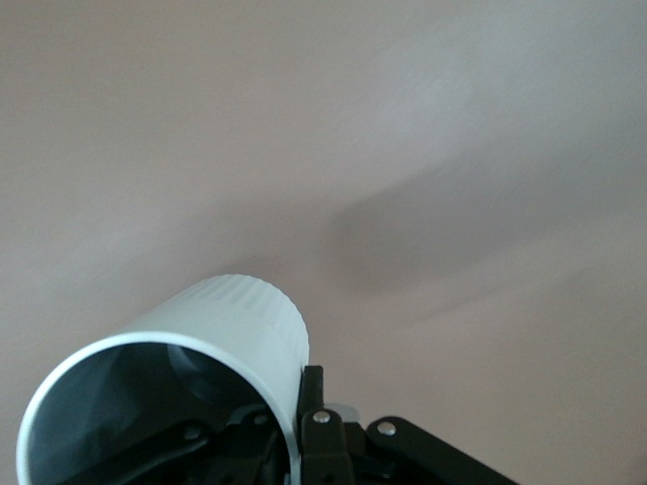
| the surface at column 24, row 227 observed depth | 320 millimeters |
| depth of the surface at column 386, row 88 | 286 millimeters |
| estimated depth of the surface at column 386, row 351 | 329 millimeters |
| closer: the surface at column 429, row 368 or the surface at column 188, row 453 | The surface at column 188, row 453 |
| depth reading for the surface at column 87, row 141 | 304 millimeters |
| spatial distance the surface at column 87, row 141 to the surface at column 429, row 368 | 332 millimeters |
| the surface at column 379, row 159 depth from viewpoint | 297 millimeters |
